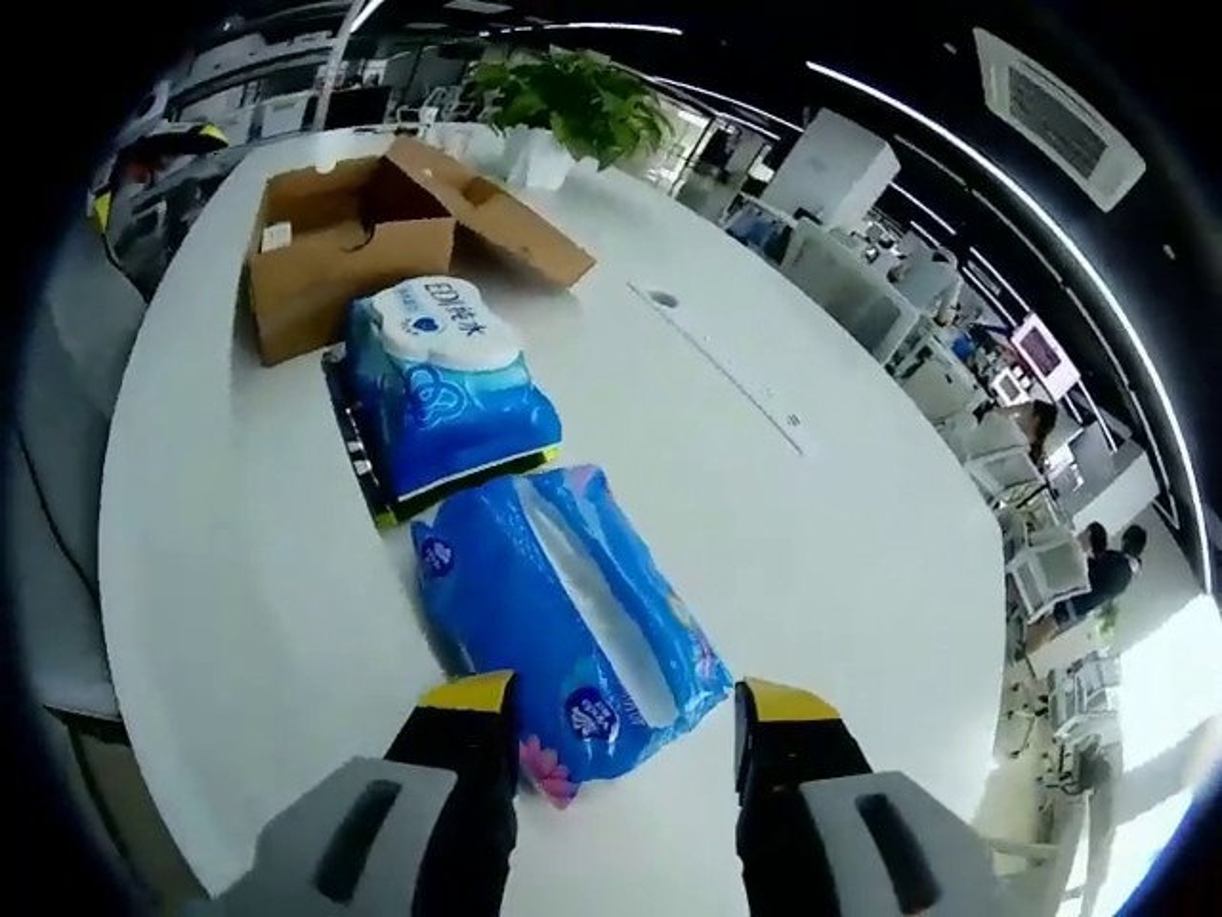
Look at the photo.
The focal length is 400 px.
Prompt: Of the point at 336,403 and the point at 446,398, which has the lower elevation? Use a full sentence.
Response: The one that's lower is the point at 336,403.

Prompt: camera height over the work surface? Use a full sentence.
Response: The lens's height over the work surface is 0.192 metres.

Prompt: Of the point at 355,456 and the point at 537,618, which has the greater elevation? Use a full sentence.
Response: The one that's higher is the point at 537,618.

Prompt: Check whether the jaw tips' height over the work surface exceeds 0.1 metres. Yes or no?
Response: no

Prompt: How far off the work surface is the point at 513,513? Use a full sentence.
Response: Relative to the work surface, the height of the point at 513,513 is 0.061 metres.

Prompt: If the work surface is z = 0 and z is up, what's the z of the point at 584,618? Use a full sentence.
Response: Relative to the work surface, the height of the point at 584,618 is 0.062 metres.

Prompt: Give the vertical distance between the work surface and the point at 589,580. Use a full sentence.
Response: Relative to the work surface, the height of the point at 589,580 is 0.062 metres.

